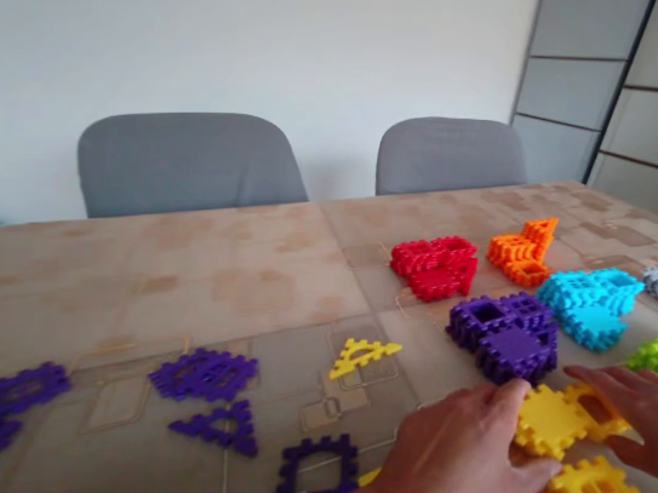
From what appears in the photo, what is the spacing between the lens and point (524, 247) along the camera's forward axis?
49.3 centimetres

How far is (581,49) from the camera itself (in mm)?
1228

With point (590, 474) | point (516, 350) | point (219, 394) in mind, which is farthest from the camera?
point (219, 394)

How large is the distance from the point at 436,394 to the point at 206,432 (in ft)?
0.60

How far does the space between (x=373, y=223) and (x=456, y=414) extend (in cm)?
46.3

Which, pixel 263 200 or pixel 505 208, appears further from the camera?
pixel 263 200

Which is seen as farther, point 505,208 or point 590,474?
point 505,208

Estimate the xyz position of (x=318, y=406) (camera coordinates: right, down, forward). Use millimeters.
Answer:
(-3, 176, 353)

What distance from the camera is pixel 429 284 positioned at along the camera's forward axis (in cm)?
46.0

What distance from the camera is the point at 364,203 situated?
77.0 cm

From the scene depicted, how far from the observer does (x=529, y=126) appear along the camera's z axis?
164.9 cm

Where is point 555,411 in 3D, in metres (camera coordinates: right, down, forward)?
(0.174, 0.172, 0.275)

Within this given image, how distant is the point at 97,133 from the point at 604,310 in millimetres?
1052

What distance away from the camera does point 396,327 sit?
0.43 metres

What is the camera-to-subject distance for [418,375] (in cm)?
36.7

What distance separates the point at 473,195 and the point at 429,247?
35.3 cm

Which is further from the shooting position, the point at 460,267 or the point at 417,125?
the point at 417,125

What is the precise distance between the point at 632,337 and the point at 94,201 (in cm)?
105.5

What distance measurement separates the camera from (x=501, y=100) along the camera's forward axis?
1734 mm

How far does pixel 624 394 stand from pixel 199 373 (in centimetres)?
35.3

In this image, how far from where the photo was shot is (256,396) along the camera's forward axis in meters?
0.37

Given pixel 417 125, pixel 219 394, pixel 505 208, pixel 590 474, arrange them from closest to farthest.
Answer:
pixel 590 474 → pixel 219 394 → pixel 505 208 → pixel 417 125

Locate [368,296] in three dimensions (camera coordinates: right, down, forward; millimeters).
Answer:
(51, 80, 485)
